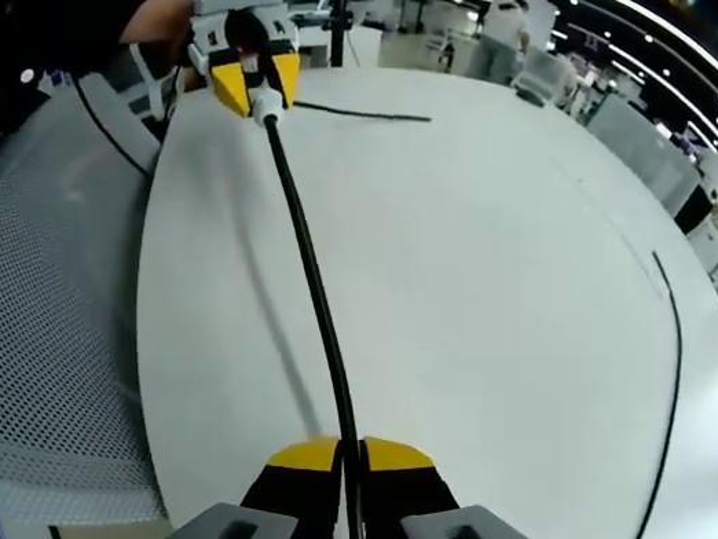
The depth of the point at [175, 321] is 16.1 cm.
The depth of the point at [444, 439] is 13.7 cm.
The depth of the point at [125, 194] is 22.7 cm.
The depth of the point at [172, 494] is 9.6 cm.
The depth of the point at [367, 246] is 21.7 cm.
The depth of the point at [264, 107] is 15.7 cm.
